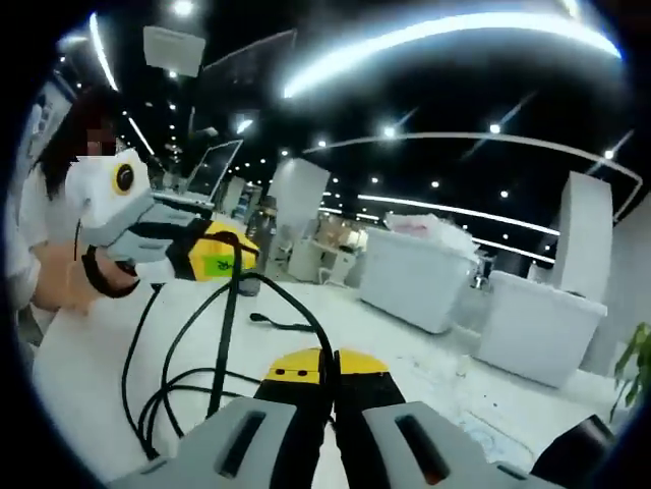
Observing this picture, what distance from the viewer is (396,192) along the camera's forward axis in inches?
202.01

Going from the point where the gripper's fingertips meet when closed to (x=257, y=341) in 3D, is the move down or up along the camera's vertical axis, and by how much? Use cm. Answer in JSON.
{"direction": "down", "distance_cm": 10.2}

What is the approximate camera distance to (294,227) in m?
4.914

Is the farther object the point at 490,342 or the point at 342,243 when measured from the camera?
the point at 342,243

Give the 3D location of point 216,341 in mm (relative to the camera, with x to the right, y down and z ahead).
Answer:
(-177, 143, 257)

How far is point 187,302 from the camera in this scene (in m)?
0.327

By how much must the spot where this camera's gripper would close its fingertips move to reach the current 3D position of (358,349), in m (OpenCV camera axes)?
(0.033, 0.155, 0.267)

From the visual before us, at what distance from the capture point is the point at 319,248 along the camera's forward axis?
381.9 cm

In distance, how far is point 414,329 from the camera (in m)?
0.619

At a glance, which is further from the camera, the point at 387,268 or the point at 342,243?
the point at 342,243

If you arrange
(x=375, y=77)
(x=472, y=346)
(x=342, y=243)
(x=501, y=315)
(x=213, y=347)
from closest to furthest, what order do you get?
1. (x=213, y=347)
2. (x=501, y=315)
3. (x=472, y=346)
4. (x=375, y=77)
5. (x=342, y=243)

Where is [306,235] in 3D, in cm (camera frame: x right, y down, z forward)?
(-59.6, -18.1, 426.4)

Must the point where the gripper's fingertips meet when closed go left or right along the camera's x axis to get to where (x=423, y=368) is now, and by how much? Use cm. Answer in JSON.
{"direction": "right", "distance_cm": 16.8}

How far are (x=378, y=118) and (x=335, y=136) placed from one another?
1.171 m

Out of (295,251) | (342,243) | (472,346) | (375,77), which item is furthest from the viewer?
(342,243)

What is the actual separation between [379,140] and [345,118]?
2.315 ft

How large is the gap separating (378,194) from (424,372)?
5.279 m

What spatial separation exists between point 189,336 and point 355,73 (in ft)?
10.018

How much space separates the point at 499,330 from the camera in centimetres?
40.7

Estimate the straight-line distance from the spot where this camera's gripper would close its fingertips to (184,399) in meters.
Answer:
0.189

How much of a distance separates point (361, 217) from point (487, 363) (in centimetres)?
525.0

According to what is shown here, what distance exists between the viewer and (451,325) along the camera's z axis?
682 millimetres

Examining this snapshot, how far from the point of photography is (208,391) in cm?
15.9

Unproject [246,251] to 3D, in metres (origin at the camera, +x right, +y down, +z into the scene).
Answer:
(-0.065, 0.005, 0.147)

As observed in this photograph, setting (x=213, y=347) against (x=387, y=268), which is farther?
(x=387, y=268)

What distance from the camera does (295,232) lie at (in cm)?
486.3

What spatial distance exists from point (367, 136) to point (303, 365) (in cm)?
403.3
